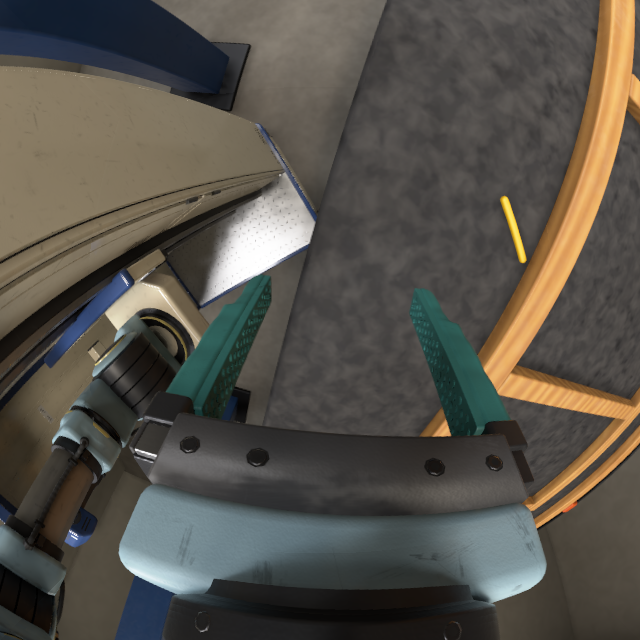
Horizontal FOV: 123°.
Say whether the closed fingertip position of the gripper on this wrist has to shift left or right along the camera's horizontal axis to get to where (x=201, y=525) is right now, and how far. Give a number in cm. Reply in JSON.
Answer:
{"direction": "left", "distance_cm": 3.3}

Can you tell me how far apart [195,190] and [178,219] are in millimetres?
118

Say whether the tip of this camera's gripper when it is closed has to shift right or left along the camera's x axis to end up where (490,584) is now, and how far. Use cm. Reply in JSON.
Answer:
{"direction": "right", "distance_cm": 1.6}

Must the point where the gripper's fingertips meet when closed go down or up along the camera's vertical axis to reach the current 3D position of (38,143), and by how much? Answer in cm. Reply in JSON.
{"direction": "up", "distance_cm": 14.7}

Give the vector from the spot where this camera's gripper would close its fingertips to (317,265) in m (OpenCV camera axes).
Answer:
(-0.018, -0.097, 0.432)

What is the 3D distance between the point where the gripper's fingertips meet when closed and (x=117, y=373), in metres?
0.365

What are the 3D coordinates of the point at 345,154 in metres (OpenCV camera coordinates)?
(0.047, -0.302, 0.484)

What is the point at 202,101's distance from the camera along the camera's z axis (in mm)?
1056

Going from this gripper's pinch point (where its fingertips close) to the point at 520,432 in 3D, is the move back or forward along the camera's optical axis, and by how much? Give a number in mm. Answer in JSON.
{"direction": "back", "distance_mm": 97}

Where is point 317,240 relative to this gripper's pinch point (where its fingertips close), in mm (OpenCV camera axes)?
(-17, -143, 406)

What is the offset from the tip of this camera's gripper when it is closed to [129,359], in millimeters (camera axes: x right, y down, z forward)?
(-287, 71, 198)

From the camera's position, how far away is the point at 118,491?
2752 mm

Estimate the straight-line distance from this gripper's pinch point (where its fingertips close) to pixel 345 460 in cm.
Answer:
12.0

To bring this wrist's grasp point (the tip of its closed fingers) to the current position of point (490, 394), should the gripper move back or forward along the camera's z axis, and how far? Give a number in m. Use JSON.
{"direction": "back", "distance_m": 0.080}

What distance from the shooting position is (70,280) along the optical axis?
25.7 centimetres

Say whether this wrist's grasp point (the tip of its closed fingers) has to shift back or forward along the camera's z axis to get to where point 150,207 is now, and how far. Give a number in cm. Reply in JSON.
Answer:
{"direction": "forward", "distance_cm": 12.5}

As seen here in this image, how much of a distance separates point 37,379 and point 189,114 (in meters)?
0.814

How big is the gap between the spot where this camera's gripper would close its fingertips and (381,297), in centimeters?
47.5

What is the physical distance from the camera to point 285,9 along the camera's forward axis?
0.825 metres

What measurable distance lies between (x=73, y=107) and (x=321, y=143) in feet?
3.853
